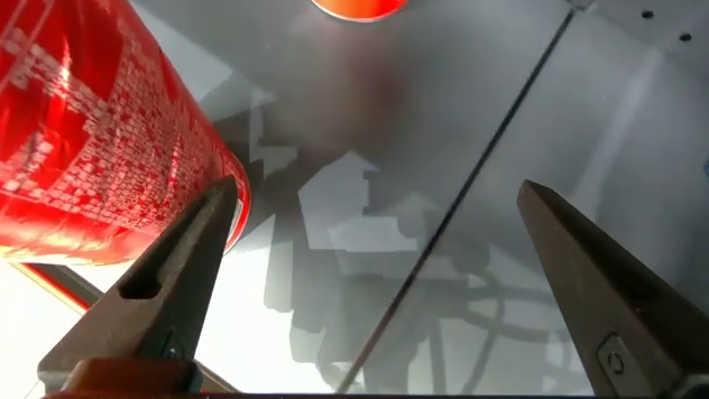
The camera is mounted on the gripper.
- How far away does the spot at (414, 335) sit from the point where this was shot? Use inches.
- 6.6 in.
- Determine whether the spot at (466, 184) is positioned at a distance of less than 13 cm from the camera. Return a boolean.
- False
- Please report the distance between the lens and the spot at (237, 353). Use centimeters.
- 15.9 cm.
